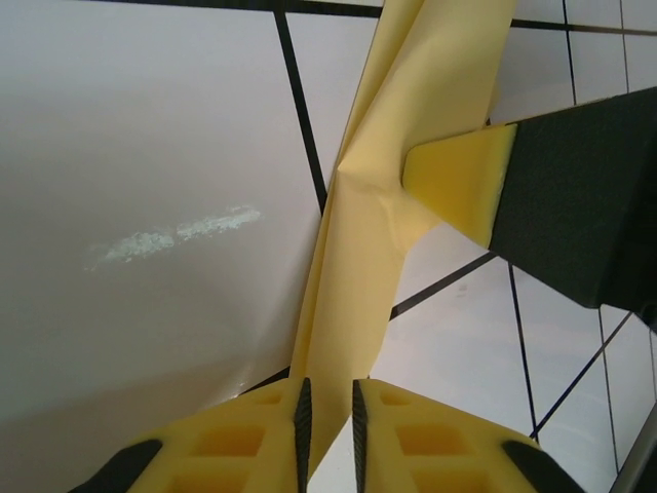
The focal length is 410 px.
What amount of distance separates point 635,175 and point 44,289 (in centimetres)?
13.6

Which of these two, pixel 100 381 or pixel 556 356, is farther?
pixel 556 356

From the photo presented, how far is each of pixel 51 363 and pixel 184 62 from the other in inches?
2.85

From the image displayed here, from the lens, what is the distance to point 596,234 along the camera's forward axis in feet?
0.343

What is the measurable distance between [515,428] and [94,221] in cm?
20.1

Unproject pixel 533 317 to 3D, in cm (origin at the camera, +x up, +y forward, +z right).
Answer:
(-3.5, 20.5, 10.5)

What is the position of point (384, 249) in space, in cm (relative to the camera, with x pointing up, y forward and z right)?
(0.0, 13.3, 1.9)

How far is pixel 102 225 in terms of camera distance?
0.086 metres

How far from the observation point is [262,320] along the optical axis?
11.0 centimetres

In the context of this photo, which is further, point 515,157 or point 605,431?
point 605,431

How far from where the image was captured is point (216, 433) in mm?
67

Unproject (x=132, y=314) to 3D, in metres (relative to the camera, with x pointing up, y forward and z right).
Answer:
(-0.015, 0.090, -0.043)

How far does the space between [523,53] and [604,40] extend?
0.118 meters

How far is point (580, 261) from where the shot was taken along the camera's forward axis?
0.108m

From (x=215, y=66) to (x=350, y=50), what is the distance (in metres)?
0.048

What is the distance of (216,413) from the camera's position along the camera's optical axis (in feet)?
0.238

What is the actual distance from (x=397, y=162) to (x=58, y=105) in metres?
0.097

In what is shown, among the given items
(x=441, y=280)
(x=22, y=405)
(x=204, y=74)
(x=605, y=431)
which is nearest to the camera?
(x=22, y=405)

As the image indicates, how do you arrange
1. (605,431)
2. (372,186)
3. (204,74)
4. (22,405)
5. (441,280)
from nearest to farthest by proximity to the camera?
1. (22,405)
2. (204,74)
3. (372,186)
4. (441,280)
5. (605,431)

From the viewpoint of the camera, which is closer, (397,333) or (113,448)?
(113,448)

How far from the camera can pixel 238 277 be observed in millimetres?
106

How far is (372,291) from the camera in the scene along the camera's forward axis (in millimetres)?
127

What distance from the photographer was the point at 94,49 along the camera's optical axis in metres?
0.085
